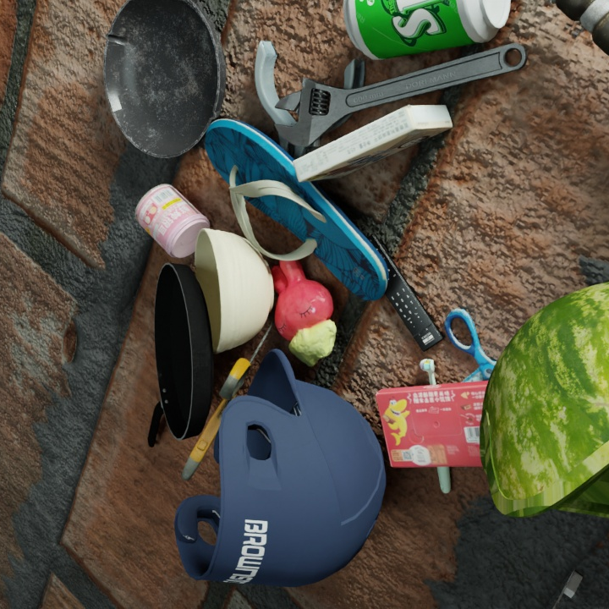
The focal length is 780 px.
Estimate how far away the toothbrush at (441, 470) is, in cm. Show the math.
Edge pixels: (426, 358), (448, 492)
Real size across the line of sight ≈ 15.2 cm
Size in pixels = √((448 - 426)² + (492 - 358)²) = 136 px
Distance from the camera = focal length · real size / size in pixels = 780 · 15.2 / 136 = 87.2 cm
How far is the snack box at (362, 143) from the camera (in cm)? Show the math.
Edge pixels: (295, 175), (447, 108)
Real size across the line of sight ≈ 17.1 cm
Size in pixels = √((447 - 295)² + (175 - 108)²) = 166 px
Distance from the camera = focal length · real size / size in pixels = 780 · 17.1 / 166 = 80.3 cm
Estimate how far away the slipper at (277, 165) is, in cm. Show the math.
Edge pixels: (209, 125), (386, 286)
Real size across the line of sight ≈ 27.0 cm
Size in pixels = √((386 - 209)² + (286 - 125)²) = 239 px
Distance from the camera = focal length · real size / size in pixels = 780 · 27.0 / 239 = 88.1 cm
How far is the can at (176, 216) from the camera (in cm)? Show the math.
Edge pixels: (140, 199), (195, 251)
Real size across the line of sight ≈ 9.7 cm
Size in pixels = √((195 - 140)² + (251 - 199)²) = 76 px
Distance from the camera = focal length · real size / size in pixels = 780 · 9.7 / 76 = 99.6 cm
